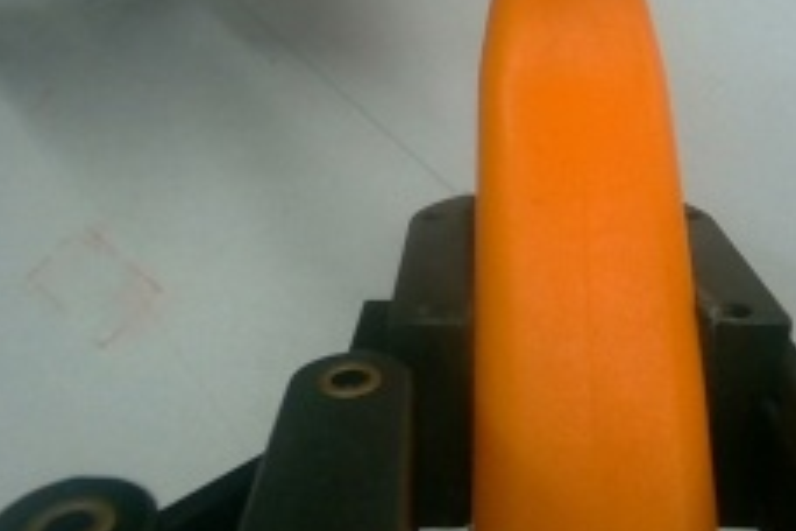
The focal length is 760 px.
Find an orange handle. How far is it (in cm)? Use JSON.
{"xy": [595, 487], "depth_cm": 7.0}
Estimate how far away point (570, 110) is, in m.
0.087
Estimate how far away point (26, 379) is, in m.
0.219
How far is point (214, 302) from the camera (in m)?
0.225
